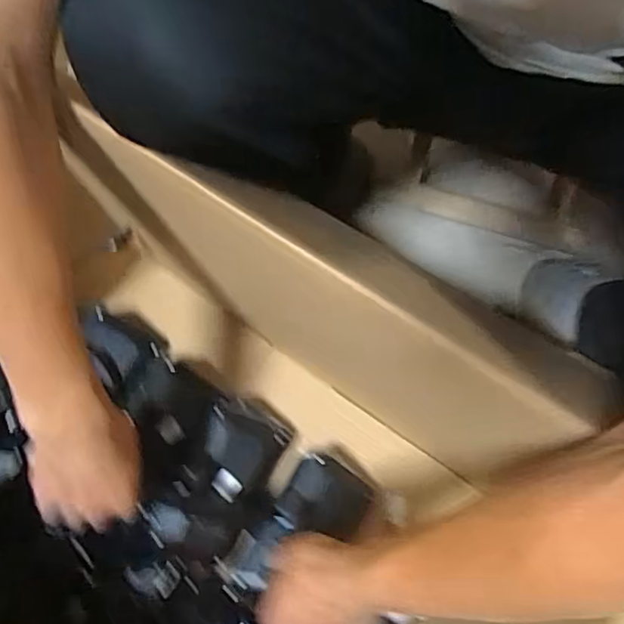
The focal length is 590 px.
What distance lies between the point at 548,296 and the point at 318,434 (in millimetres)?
310

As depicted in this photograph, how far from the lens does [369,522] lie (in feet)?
2.129

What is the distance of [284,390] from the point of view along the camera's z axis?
2.312 ft

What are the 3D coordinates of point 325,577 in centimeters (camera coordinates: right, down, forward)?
(0.9, 17.8, 39.7)

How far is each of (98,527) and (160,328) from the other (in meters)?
0.268

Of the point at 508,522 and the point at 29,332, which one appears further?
the point at 29,332

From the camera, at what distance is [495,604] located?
264mm

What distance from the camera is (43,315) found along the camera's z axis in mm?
377

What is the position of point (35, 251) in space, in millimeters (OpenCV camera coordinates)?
(-168, -37, 360)

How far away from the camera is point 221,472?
24.69 inches

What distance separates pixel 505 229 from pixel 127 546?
1.923 feet

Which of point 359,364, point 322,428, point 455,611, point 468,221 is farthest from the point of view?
point 468,221

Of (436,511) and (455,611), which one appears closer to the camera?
(455,611)

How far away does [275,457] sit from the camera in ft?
2.212

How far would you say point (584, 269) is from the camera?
654 mm

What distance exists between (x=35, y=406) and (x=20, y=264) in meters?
0.114

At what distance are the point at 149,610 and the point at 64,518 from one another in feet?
0.495

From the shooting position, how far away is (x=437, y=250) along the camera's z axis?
2.558 feet

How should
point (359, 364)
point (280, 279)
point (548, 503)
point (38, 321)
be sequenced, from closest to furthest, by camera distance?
point (548, 503), point (38, 321), point (280, 279), point (359, 364)

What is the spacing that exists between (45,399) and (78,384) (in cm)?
2.4

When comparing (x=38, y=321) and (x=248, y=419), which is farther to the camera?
(x=248, y=419)

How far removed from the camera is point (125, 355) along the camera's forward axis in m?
0.676

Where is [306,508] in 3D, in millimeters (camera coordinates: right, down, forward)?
(-6, 202, 609)
